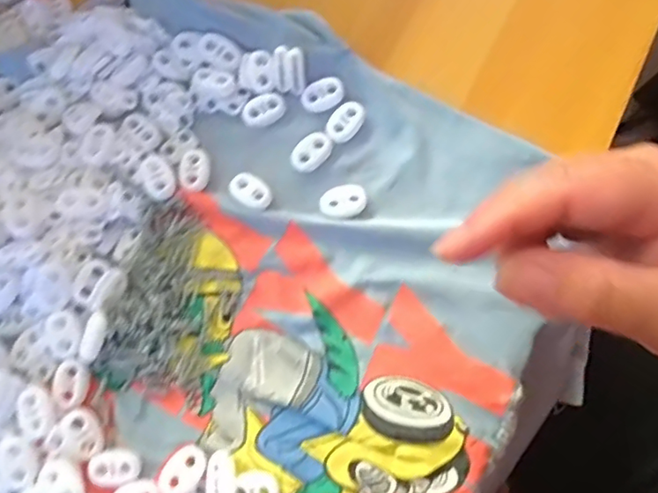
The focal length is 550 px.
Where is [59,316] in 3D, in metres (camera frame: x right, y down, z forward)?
(-0.123, 0.032, 0.249)

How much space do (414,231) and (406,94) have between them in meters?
0.072

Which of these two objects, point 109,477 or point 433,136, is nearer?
point 109,477

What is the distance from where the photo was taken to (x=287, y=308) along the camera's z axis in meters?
0.258

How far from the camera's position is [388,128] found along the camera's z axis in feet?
0.909

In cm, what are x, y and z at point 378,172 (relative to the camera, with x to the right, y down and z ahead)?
(2.4, -3.7, 27.2)

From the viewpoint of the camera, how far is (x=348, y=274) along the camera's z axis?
0.259 metres

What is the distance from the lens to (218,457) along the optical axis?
23.7 centimetres

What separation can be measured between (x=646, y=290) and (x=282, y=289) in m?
0.151

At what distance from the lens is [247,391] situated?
249 millimetres

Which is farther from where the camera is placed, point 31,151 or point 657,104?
point 657,104

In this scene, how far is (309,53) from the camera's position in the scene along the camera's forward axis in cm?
27.9

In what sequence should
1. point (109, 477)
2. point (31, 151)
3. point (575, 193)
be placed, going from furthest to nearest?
1. point (31, 151)
2. point (109, 477)
3. point (575, 193)

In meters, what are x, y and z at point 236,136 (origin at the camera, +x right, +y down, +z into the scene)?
(-0.047, -0.056, 0.277)

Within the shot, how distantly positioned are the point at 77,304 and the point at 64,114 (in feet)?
0.328

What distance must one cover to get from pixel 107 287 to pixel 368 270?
12.3 centimetres

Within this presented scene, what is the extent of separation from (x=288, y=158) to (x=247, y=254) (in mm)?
53

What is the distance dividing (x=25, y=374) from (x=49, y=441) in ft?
0.113

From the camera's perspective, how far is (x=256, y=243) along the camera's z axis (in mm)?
266

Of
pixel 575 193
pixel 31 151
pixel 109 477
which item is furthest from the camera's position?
pixel 31 151

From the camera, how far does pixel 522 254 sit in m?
0.174

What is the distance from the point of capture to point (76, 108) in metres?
0.280
